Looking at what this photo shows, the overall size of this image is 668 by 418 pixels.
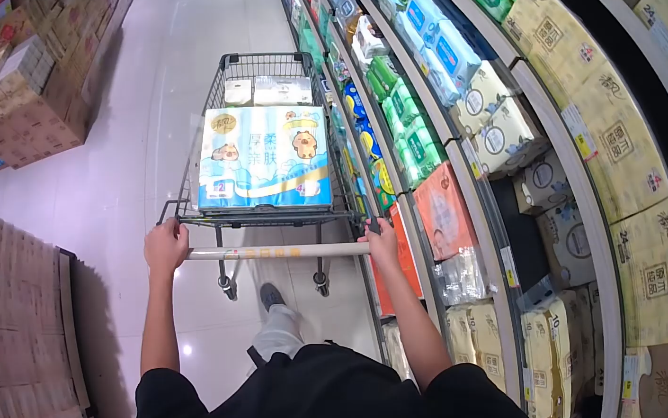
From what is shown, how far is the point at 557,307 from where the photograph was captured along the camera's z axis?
0.48 meters

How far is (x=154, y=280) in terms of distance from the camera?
47.4 centimetres

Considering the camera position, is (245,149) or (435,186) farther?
(435,186)

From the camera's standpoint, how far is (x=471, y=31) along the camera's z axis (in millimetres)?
600

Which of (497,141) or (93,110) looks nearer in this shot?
(497,141)

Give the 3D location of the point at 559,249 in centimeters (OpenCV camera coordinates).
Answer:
(57.6, 10.0, 57.2)

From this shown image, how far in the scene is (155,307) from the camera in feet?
1.45

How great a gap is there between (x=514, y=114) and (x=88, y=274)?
1952 mm

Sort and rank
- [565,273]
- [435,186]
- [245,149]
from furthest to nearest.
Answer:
[435,186] > [245,149] > [565,273]

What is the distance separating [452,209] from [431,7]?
0.57m

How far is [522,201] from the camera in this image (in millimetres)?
631

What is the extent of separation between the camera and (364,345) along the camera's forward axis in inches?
51.40

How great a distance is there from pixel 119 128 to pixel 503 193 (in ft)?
6.74

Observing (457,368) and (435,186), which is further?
(435,186)

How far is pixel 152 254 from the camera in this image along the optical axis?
0.49 metres

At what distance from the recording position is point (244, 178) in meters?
0.74

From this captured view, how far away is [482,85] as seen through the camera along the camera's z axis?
21.40 inches

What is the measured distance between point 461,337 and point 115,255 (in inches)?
65.07

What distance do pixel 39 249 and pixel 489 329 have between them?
73.09 inches

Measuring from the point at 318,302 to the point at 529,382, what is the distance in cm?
111.3

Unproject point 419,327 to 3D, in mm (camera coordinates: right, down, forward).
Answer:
(162, 216, 492)

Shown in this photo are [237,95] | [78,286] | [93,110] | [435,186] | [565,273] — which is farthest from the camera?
[93,110]

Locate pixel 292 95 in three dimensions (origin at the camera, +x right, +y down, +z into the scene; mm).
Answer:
(-143, -400, 972)
